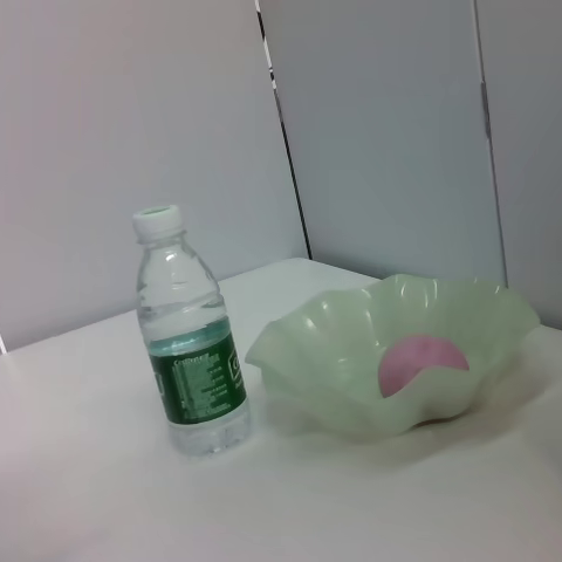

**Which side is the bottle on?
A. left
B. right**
A

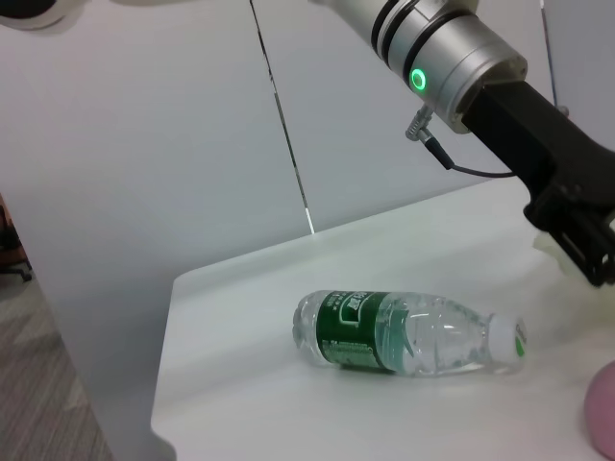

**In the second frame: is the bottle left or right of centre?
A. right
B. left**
A

